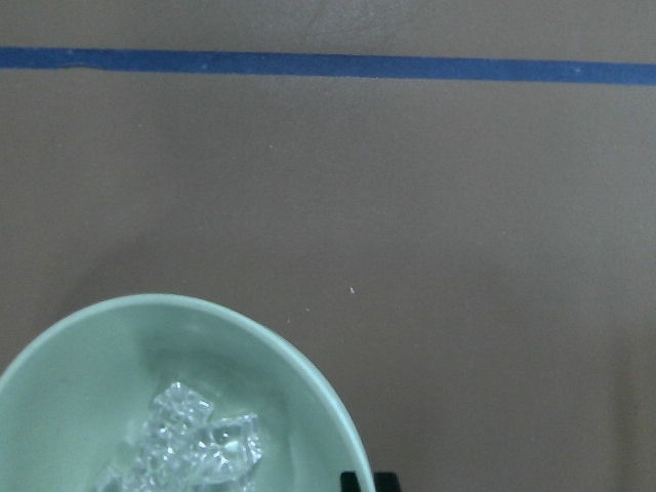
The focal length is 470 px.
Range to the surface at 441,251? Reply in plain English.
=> The camera is 0.212 m from the surface at 441,251.
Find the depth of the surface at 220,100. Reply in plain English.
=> About 0.212 m.
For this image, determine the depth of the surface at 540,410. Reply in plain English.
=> The camera is 0.210 m from the surface at 540,410.
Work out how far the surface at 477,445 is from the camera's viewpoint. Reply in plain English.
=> 0.208 m from the camera.
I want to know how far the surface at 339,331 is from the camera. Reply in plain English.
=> Depth: 0.209 m.
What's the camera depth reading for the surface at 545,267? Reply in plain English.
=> It's 0.213 m away.
